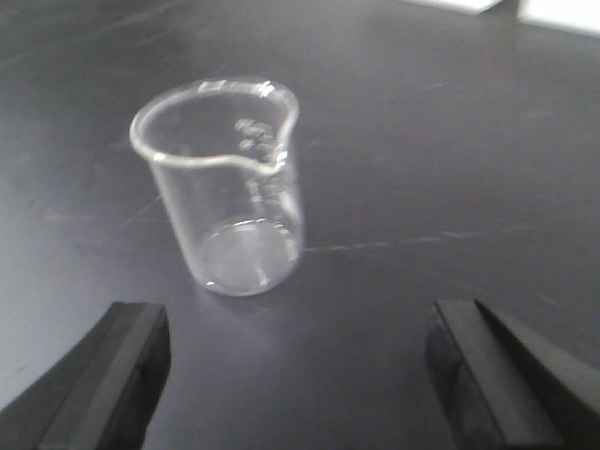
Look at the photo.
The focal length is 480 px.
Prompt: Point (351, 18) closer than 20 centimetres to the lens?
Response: No.

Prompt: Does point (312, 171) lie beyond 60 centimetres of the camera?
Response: No.

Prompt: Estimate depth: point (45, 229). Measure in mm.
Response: Roughly 237 millimetres from the viewpoint.

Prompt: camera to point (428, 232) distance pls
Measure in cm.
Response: Around 21.2 centimetres.

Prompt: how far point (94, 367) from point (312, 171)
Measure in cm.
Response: About 17.9 centimetres.

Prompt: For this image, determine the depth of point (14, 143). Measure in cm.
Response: 29.9 centimetres.

